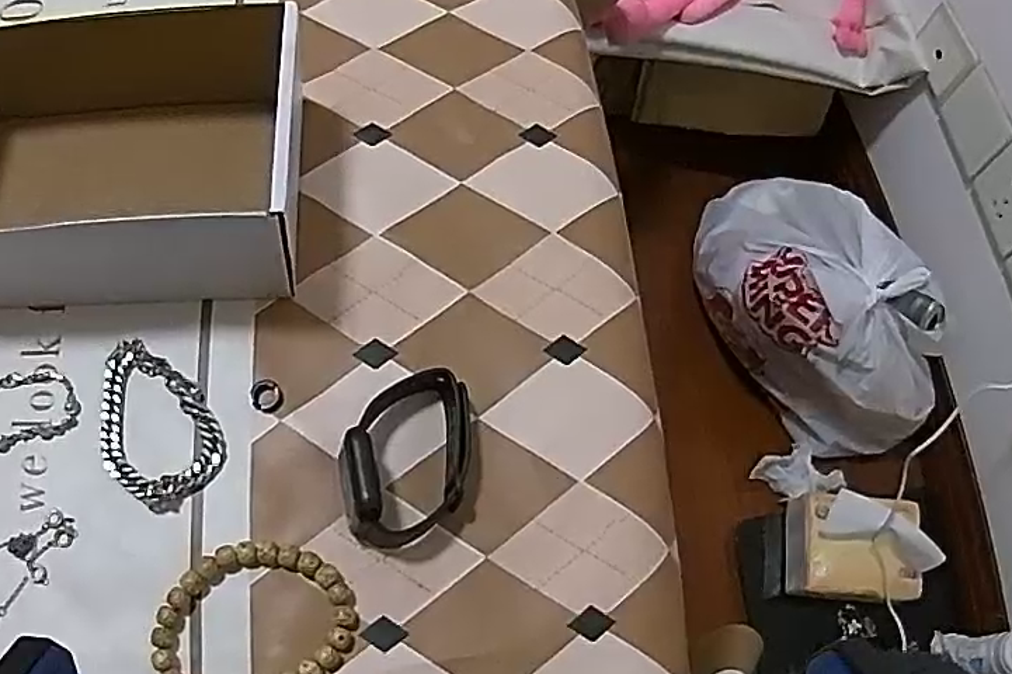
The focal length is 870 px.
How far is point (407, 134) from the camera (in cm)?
42.4
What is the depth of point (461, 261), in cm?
39.9
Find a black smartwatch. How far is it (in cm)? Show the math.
Position in the image: (357, 461)
Edges: (340, 458), (470, 458)
Size in pixels = 470 - 340 = 130 px
True size ≈ 5.5 cm
Depth = focal length × true size / size in pixels = 870 × 5.5 / 130 = 36.8 cm
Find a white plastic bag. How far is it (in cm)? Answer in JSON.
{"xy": [800, 271], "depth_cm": 71.3}
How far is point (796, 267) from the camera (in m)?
0.724
